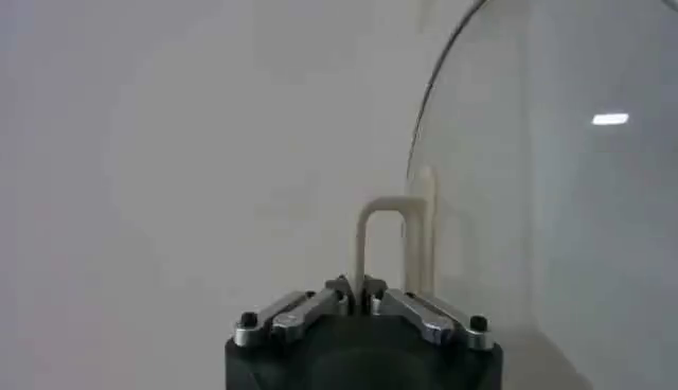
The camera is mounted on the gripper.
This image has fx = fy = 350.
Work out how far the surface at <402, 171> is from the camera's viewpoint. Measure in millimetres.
557 millimetres
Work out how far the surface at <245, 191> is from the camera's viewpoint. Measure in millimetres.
599 millimetres
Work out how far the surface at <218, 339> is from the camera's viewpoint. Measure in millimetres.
638 millimetres
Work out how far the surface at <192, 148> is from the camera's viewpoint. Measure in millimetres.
601 millimetres
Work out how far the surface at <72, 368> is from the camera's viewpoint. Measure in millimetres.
683 millimetres
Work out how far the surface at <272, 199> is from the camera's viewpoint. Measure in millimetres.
594 millimetres
